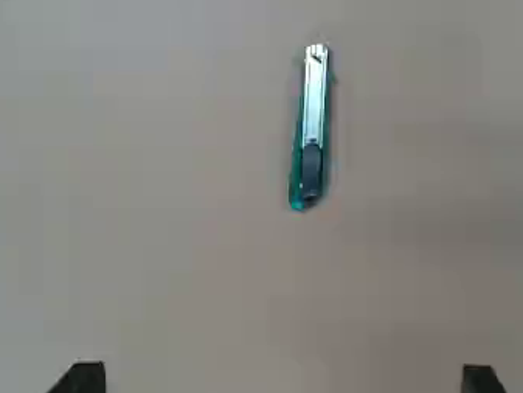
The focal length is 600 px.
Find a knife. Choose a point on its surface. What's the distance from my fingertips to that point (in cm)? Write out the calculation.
Where the fingertips would meet: pixel (287, 375), depth ~ 15.6 cm
Knife: pixel (308, 126), depth ~ 61.9 cm
Ahead = object depth - fingertip depth = 61.9 - 15.6 = 46.3 cm
Right of the fingertips ~ -0.3 cm
Down from the fingertips ~ -10.5 cm
Distance = sqrt(ahead**2 + right**2 + down**2) = sqrt(46.3**2 + (-0.3)**2 + (-10.5)**2) = 47.5 cm
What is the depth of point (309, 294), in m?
0.66
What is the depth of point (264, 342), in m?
0.67
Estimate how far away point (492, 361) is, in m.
0.67
